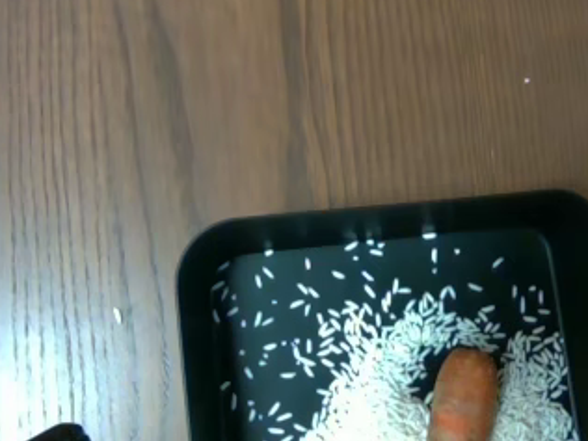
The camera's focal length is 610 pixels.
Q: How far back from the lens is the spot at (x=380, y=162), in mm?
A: 295
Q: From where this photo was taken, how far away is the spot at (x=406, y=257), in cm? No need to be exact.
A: 28
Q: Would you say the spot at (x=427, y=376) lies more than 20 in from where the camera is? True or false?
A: false
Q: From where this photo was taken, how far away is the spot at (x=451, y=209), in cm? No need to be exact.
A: 27
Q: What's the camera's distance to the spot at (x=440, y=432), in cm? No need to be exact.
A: 25
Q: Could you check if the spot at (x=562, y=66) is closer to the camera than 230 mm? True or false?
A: false
